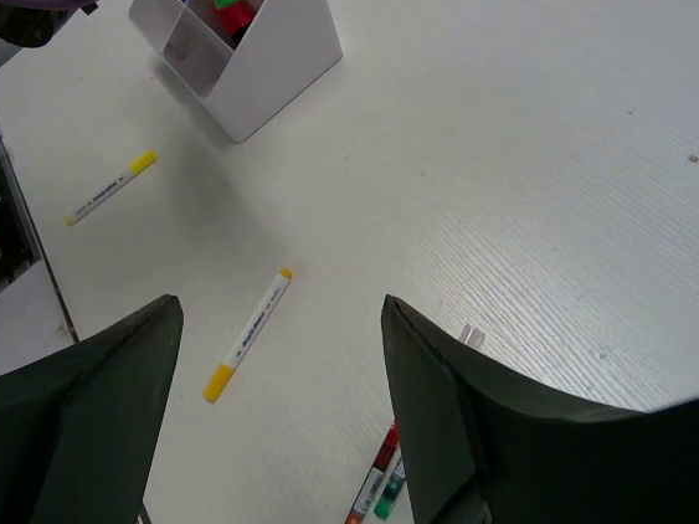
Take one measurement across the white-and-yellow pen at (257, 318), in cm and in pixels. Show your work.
True span ≈ 12.5 cm
Opposite edges: (206, 401), (288, 270)
Apparent span = √((288 − 206)² + (401 − 270)²) = 155 px
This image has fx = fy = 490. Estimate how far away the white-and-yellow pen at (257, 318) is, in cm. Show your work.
Distance = focal length × true span ÷ apparent span = 490 × 12.5 ÷ 155 = 39.5 cm
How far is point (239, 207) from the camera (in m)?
0.458
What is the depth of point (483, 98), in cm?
41.4
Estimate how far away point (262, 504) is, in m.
0.350
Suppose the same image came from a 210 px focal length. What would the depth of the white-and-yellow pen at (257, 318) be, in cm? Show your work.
Distance = focal length × true span ÷ apparent span = 210 × 12.5 ÷ 155 = 16.9 cm
